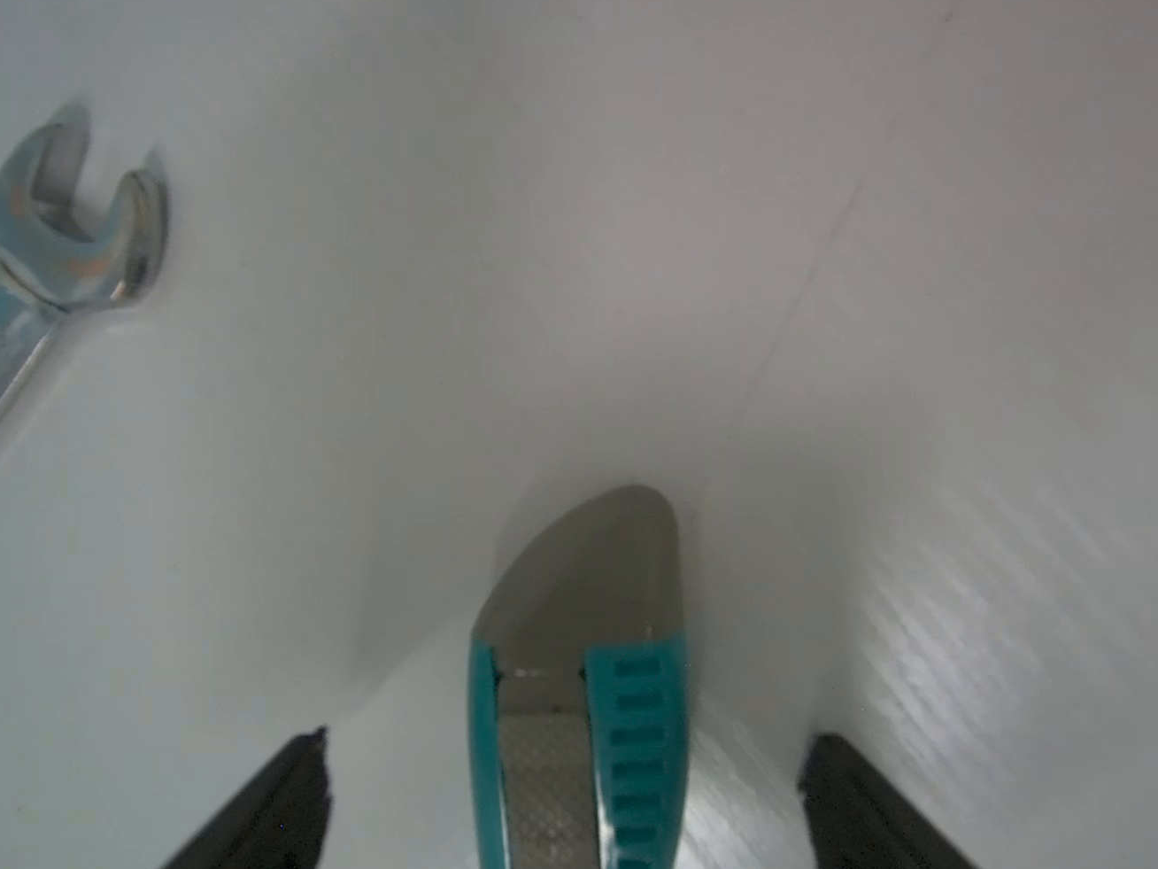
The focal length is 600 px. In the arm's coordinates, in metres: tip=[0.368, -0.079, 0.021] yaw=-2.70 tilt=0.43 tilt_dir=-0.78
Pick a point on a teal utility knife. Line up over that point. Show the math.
Teal utility knife: pixel (638, 732)
Where the gripper would land: (567, 766)
Error right in the image ≈ 0.011 m
Error up in the image ≈ 0.009 m
Image right, in the arm's axes = (cos(yaw), sin(yaw)) = (cos(-2.70), sin(-2.70)) = (-0.904, -0.427)
Image up, in the arm's axes = (-sin(yaw), cos(yaw)) = (0.427, -0.904)
Move = error right · image right + error up · image up = 0.011 · (-0.904, -0.427) + 0.009 · (0.427, -0.904) = (-0.006, -0.013) m
Goal = tip + move = (0.368, -0.079) + (-0.006, -0.013) = (0.362, -0.092) m
Distance to move = √((-0.006)² + (-0.013)²) = 0.014 m
Lined up already (within 0.02 m)? 0.014 < 0.02, so yes
